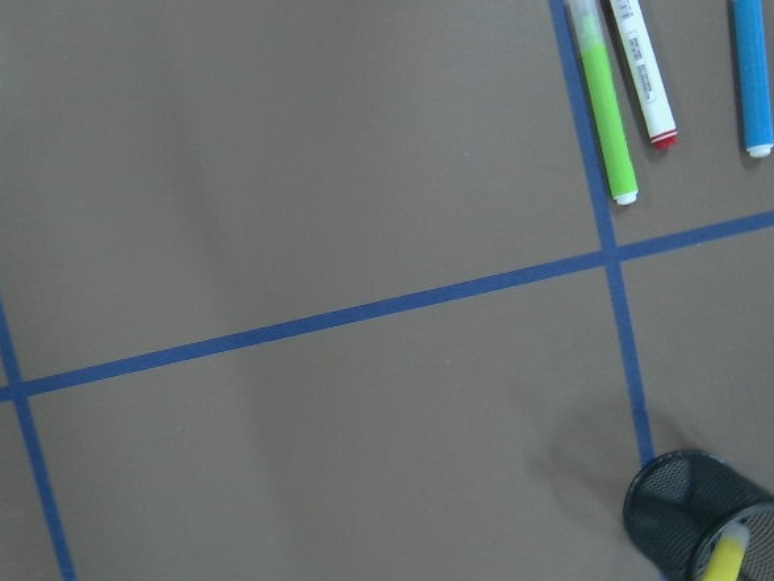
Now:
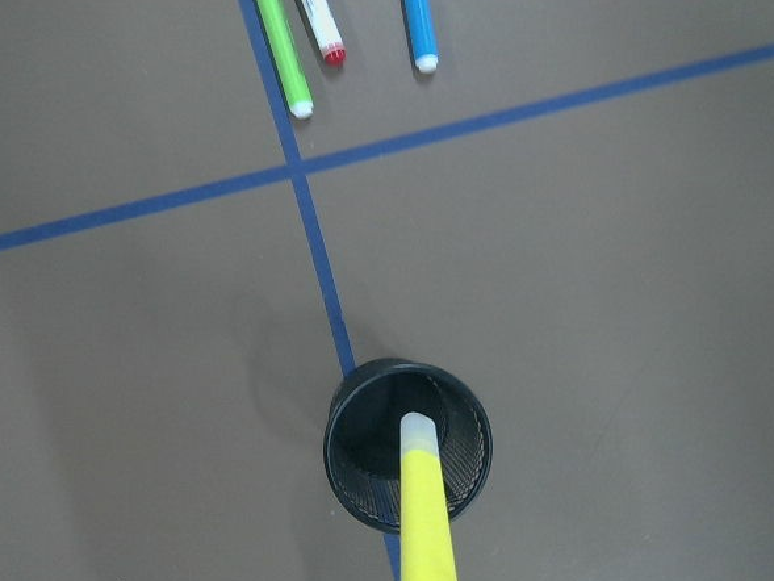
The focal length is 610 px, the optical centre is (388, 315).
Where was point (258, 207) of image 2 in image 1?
[569, 294]
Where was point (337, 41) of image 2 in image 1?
[670, 129]
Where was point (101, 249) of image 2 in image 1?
[415, 330]
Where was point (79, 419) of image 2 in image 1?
[386, 492]
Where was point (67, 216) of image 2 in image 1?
[384, 297]
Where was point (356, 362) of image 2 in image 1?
[656, 451]
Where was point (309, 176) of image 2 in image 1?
[624, 264]
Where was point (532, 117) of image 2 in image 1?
out of view
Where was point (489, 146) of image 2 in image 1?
out of view
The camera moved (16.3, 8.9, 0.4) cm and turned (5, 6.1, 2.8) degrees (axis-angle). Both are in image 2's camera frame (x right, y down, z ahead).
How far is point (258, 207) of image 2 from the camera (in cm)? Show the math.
Match in image 1: (569, 294)
Lens distortion: small
With the camera's turn undone = (569, 294) rotated by (-5, -6.1, -2.8) degrees = (500, 340)
Shift in x = 500 - 258 = 242 px
Pixels from centre = 500 - 388 = 112 px
Depth = (focal length · move right - pixels from centre · move ahead) / shift = (610 · 16.3 - 112 · 0.4) / 242 = (9943 - 44.8) / 242 = 9898.2 / 242 = 40.9 cm
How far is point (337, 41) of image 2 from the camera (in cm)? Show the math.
Match in image 1: (670, 129)
Lens distortion: small
With the camera's turn undone = (670, 129) rotated by (-5, -6.1, -2.8) degrees = (582, 181)
Shift in x = 582 - 337 = 245 px
Pixels from centre = 582 - 388 = 194 px
Depth = (focal length · move right - pixels from centre · move ahead) / shift = (610 · 16.3 - 194 · 0.4) / 245 = (9943 - 77.6) / 245 = 9865.4 / 245 = 40.3 cm
